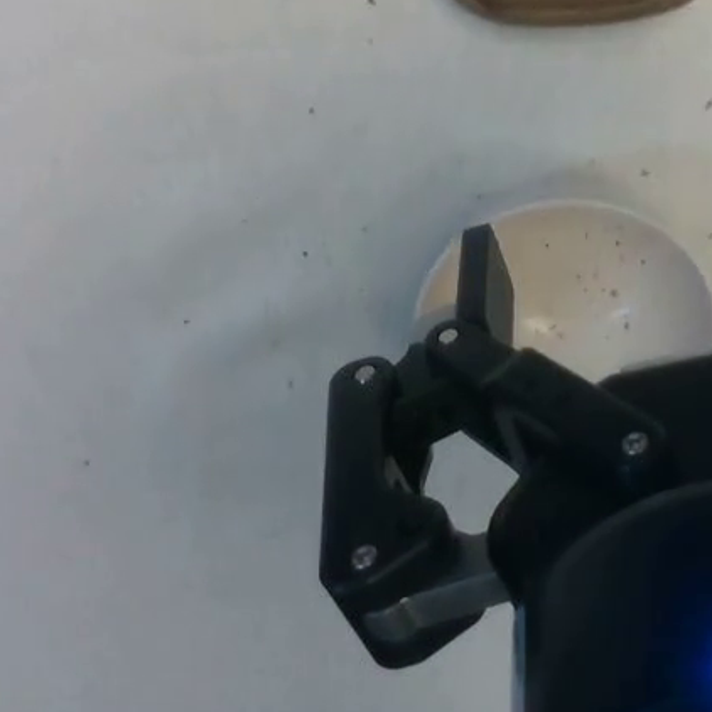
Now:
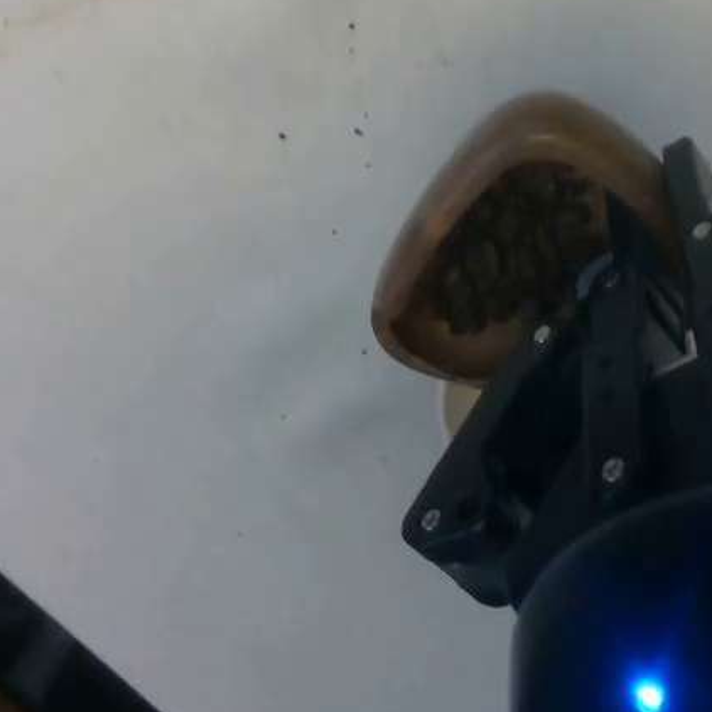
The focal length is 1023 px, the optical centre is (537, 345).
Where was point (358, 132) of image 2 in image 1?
[372, 6]
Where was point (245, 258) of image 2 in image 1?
[199, 130]
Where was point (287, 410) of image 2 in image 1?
[194, 315]
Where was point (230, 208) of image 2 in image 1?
[200, 68]
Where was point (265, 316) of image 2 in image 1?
[203, 200]
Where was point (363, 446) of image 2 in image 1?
[271, 365]
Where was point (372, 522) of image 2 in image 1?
[254, 456]
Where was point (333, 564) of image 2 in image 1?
[193, 505]
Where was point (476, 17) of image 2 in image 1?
out of view
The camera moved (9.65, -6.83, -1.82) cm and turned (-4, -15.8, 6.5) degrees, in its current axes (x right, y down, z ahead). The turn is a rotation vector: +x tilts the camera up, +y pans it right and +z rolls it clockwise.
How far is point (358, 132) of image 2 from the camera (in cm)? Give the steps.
Same point in image 1: (372, 6)
Lens distortion: small
Without the rotation = (372, 6) rotated by (4, 15.8, -6.5) degrees = (613, -66)
Parallax in x = 613 − 358 = 255 px
Pixels from centre = 613 − 537 = 76 px
Depth = (focal length × move right − pixels from centre × move ahead) / parallax = (1023 × 9.65 − 76 × (-1.82)) / 255 = (9871.95 − (-138.32)) / 255 = 10010.27 / 255 = 39.3 cm
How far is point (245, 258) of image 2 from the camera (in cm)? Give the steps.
Same point in image 1: (199, 130)
Lens distortion: small
Without the rotation = (199, 130) rotated by (4, 15.8, -6.5) degrees = (464, 90)
Parallax in x = 464 − 245 = 219 px
Pixels from centre = 464 − 537 = -73 px
Depth = (focal length × move right − pixels from centre × move ahead) / parallax = (1023 × 9.65 − (-73) × (-1.82)) / 219 = (9871.95 − 132.86) / 219 = 9739.09 / 219 = 44.5 cm
